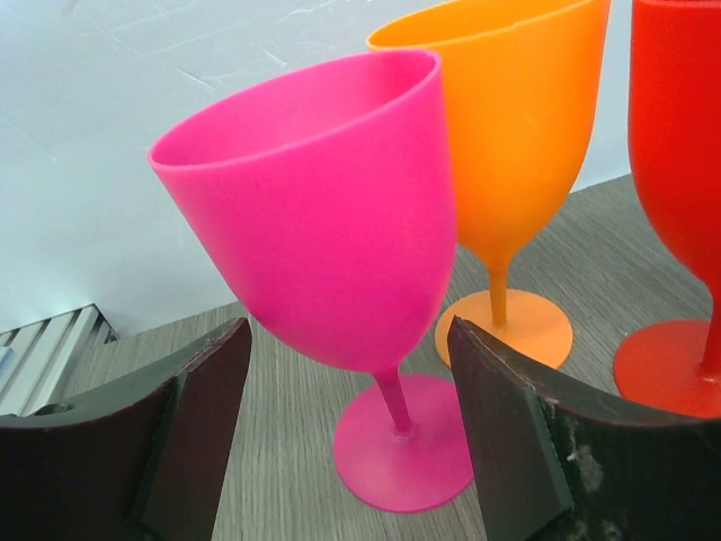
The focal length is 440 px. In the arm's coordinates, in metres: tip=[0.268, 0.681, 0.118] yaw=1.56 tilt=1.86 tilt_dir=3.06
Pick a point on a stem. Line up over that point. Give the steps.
Stem: pixel (389, 380)
Where the gripper would land: (394, 481)
Error right in the picture ~ 0.009 m
Error up in the picture ~ 0.005 m
Picture right, in the arm's axes = (cos(yaw), sin(yaw)) = (cos(1.56), sin(1.56)) = (0.011, 1.000)
Picture up, in the arm's axes = (-sin(yaw), cos(yaw)) = (-1.000, 0.011)
Move = error right * picture right + error up * picture up = 0.009 * (0.011, 1.000) + 0.005 * (-1.000, 0.011) = (-0.005, 0.009) m
Target = tip + move = (0.268, 0.681) + (-0.005, 0.009) = (0.263, 0.690) m
Length of the move = sqrt((-0.005)**2 + 0.009**2) = 0.010 m
Lined up before the move (within 0.02 m)? 0.010 < 0.02, so yes
